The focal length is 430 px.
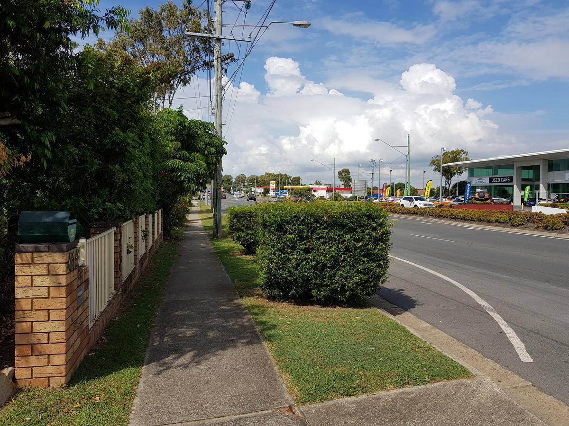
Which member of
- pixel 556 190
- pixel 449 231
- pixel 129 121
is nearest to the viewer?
pixel 129 121

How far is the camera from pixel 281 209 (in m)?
6.90

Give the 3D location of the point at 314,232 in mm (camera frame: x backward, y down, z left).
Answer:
(-6781, 309, -466)

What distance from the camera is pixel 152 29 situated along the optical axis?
2750 cm

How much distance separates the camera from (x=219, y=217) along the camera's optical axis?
63.4 feet

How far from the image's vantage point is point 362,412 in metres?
3.58

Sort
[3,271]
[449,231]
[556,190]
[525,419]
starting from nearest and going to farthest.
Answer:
[525,419], [3,271], [449,231], [556,190]

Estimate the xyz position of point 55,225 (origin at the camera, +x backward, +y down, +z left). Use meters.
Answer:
(-3.74, 0.10, 1.99)

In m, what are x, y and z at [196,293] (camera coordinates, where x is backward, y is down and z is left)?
(-7.87, 1.47, 1.61)

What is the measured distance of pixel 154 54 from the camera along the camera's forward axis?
89.9ft

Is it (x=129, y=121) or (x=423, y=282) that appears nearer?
(x=129, y=121)

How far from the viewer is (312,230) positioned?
267 inches

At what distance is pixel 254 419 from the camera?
3.42 m

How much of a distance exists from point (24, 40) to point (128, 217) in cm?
347

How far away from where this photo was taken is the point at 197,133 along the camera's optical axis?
54.9ft

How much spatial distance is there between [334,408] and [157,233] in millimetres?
12131

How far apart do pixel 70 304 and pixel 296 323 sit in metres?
3.03

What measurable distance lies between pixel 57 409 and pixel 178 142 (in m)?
13.2

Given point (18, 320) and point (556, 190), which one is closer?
point (18, 320)

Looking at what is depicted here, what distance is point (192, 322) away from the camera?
599cm

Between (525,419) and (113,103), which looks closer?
(525,419)

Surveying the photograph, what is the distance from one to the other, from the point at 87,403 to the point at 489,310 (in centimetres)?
613

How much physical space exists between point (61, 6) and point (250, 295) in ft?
16.8
